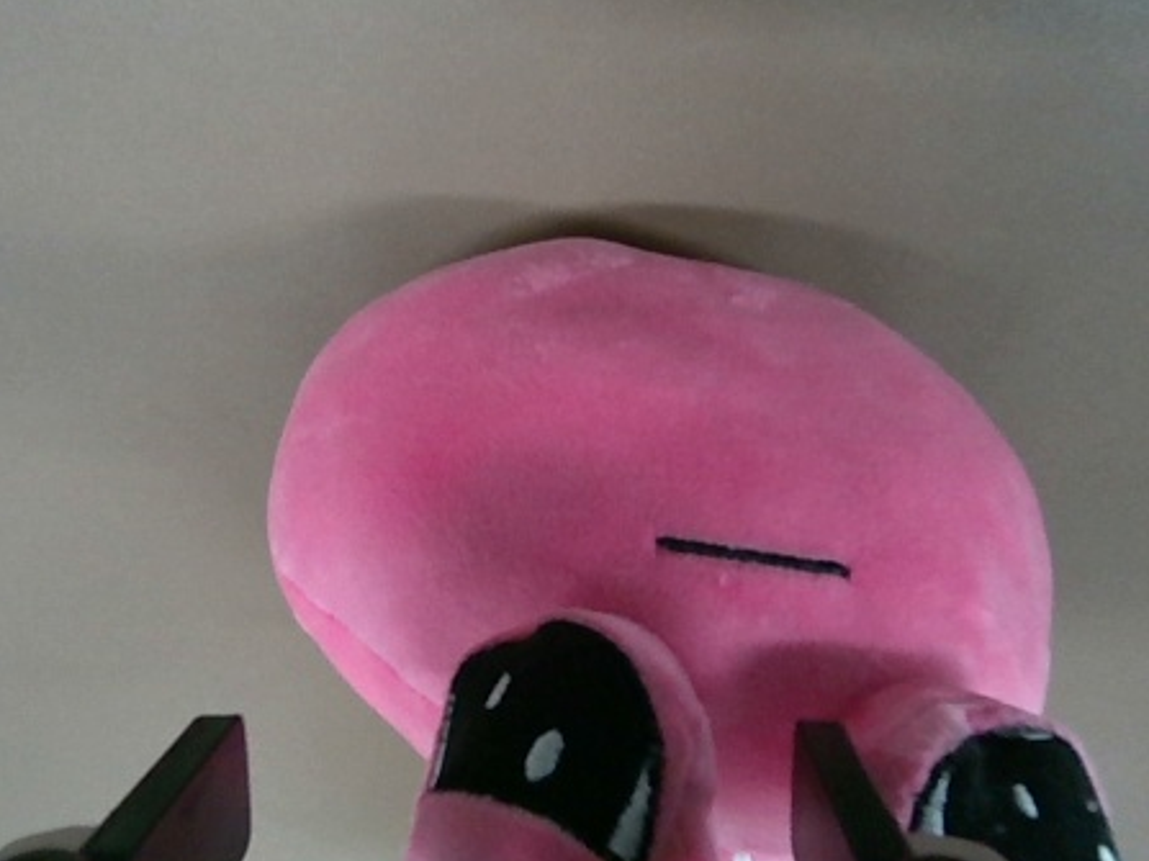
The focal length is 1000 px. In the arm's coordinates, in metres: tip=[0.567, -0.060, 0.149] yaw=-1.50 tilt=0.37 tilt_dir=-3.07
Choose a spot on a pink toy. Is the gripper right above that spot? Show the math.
Pink toy: at (620, 510)
Spot straight below the gripper: (542, 386)
Gap right in the image ≈ 0.018 m
Gap up in the image ≈ 0.031 m, after correcting for the viewing angle (in raw pixels, the point is below the landing spot)
Image right, in the arm's axes = (cos(yaw), sin(yaw)) = (cos(-1.50), sin(-1.50)) = (0.071, -0.997)
Image up, in the arm's axes = (-sin(yaw), cos(yaw)) = (0.997, 0.071)
Move = gap right * image right + gap up * image up = 0.018 * (0.071, -0.997) + 0.031 * (0.997, 0.071) = (0.032, -0.016) m
Goal = tip + move = (0.567, -0.060) + (0.032, -0.016) = (0.599, -0.076) m
Distance to move = sqrt(0.032^2 + (-0.016)^2) = 0.036 m
Lined up (within 0.02 m)? 0.036 >= 0.02, so no
